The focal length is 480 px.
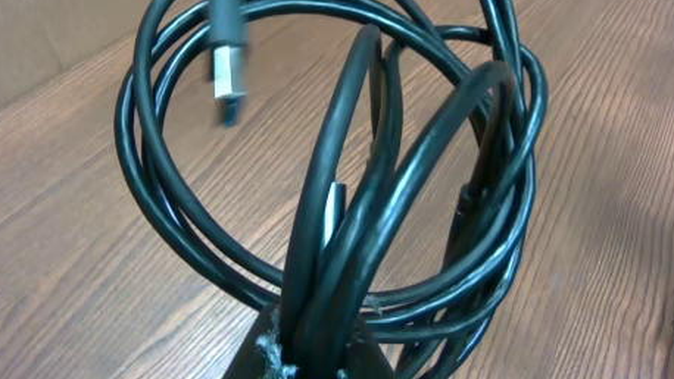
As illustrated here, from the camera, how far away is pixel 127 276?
1.448 feet

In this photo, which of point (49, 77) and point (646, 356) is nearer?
point (646, 356)

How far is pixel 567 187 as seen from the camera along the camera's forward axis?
53.1cm

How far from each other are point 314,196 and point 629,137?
0.61m

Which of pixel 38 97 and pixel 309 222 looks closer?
pixel 309 222

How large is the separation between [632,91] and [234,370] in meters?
0.72

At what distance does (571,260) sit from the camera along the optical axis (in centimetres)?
47.3

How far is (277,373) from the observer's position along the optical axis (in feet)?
0.24

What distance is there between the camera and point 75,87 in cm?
60.2

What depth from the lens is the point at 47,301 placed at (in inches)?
16.64

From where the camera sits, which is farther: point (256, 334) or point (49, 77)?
point (49, 77)

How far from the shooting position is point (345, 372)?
0.243 feet

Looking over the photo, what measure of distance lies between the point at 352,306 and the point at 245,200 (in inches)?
16.89

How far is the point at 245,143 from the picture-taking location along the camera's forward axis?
0.55 metres

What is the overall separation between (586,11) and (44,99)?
809mm

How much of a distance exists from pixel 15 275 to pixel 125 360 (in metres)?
0.15

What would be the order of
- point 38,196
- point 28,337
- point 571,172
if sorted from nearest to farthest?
point 28,337
point 38,196
point 571,172

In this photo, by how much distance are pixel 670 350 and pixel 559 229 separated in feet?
0.44

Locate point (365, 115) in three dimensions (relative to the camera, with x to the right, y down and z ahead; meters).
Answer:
(0.035, -0.092, 0.589)

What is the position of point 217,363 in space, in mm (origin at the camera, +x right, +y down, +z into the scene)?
(-99, 143, 398)

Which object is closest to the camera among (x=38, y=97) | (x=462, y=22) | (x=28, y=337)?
(x=28, y=337)

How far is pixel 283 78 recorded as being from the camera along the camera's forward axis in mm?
627

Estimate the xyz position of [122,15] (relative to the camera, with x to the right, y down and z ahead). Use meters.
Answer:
(-0.306, -0.249, 0.657)
